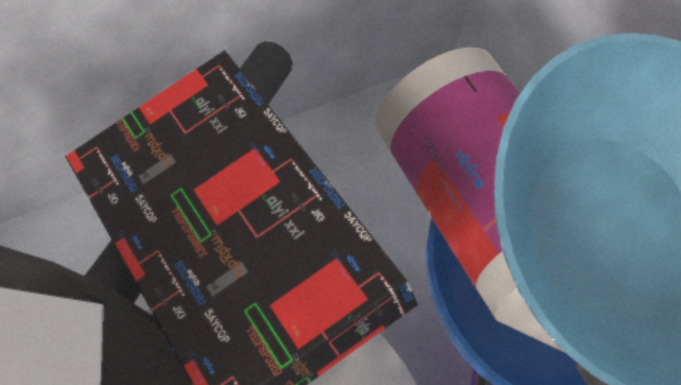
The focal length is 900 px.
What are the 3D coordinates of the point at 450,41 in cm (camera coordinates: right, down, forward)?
(7.3, -10.0, 58.9)

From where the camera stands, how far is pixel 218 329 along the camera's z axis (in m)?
0.302

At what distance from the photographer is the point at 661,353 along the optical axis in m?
0.338

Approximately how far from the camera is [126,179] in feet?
1.123

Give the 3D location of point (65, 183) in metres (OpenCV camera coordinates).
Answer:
(-0.159, -0.005, 0.517)

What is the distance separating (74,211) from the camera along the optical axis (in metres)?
0.526

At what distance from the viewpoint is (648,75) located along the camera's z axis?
1.162 feet

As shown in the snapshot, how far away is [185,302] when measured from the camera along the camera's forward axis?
0.310m

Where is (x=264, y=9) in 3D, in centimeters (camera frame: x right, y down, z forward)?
(-4.0, -9.7, 47.2)

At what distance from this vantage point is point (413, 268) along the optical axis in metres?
0.525

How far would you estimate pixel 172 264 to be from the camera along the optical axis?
31.9 cm

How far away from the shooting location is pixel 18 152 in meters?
0.473
